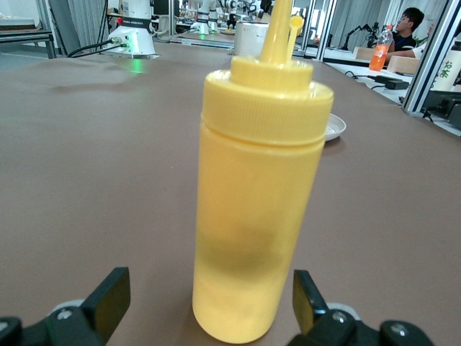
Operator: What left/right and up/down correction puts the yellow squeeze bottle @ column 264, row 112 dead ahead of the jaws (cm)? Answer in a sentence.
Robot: The planar move that aligns the end effector with the yellow squeeze bottle is 2 cm to the right and 9 cm up.
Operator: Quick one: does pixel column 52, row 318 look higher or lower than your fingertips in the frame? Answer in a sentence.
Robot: Pixel column 52, row 318 is lower in the frame.
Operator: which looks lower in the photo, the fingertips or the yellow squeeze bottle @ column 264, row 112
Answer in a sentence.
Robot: The fingertips are lower in the photo.
